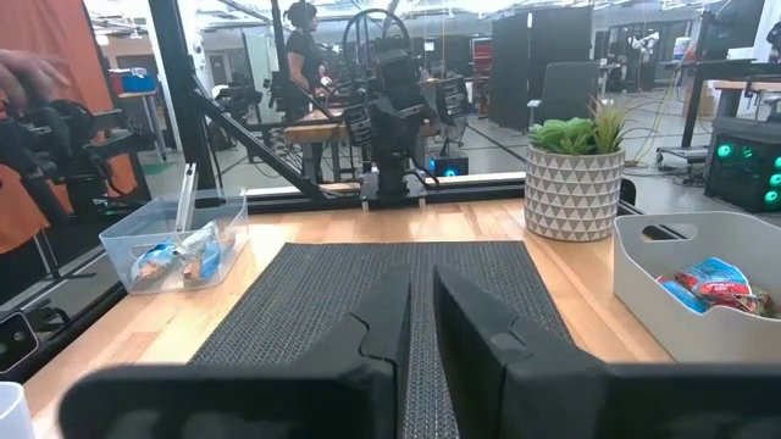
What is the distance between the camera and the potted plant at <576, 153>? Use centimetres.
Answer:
53.8
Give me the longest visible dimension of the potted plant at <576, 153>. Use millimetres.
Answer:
174
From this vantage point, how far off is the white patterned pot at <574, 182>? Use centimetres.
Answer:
53.0
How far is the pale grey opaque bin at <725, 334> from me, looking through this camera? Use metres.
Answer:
0.275
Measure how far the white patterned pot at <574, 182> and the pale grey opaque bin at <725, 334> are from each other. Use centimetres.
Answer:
28.7
